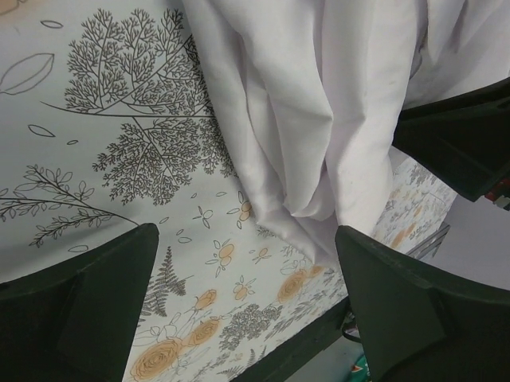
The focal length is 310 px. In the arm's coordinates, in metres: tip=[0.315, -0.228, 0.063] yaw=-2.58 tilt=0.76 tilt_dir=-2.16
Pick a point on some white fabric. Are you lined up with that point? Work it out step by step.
White fabric: at (307, 77)
Spot straight below the gripper: (195, 192)
Error right in the picture ≈ 0.038 m
Error up in the picture ≈ 0.065 m
Picture right, in the arm's axes = (cos(yaw), sin(yaw)) = (cos(-2.58), sin(-2.58)) = (-0.846, -0.533)
Picture up, in the arm's axes = (-sin(yaw), cos(yaw)) = (0.533, -0.846)
Move = error right · picture right + error up · picture up = 0.038 · (-0.846, -0.533) + 0.065 · (0.533, -0.846) = (0.002, -0.075) m
New position = tip + move = (0.315, -0.228) + (0.002, -0.075) = (0.317, -0.303) m
Distance to move = √(0.002² + (-0.075)²) = 0.075 m
Lined up (within 0.02 m)? 0.075 ≥ 0.02, so no
